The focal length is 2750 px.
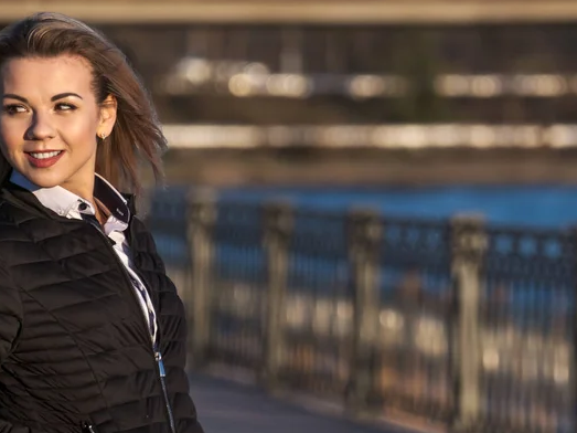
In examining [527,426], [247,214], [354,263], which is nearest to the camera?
[527,426]

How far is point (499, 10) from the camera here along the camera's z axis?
7667 cm

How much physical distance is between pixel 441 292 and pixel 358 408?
5.22 ft

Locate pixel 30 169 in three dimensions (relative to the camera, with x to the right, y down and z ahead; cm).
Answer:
(-39, -7, 420)

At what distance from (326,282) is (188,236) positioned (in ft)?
11.6

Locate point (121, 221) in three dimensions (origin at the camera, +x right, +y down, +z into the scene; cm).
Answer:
(-28, 1, 456)

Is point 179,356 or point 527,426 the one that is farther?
point 527,426

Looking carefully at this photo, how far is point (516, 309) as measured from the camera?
1277 centimetres

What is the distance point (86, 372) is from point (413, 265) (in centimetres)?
1042

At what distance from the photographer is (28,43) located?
4207 millimetres

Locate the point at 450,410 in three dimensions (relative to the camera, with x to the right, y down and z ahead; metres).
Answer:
(0.82, 0.98, 13.87)

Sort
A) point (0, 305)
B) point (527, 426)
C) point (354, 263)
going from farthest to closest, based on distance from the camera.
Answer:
point (354, 263) > point (527, 426) > point (0, 305)

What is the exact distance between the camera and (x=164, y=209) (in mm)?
20838

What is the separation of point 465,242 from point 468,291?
25 cm

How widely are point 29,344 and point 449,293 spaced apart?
9909 millimetres

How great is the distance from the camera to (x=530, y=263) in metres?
12.2

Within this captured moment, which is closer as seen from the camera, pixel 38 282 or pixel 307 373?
pixel 38 282

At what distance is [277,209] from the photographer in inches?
672

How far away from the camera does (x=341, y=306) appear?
1621 cm

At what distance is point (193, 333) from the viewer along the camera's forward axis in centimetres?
1964

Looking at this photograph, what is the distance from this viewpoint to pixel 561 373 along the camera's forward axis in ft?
40.6

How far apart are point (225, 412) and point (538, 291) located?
12.6 ft

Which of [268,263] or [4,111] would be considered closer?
[4,111]
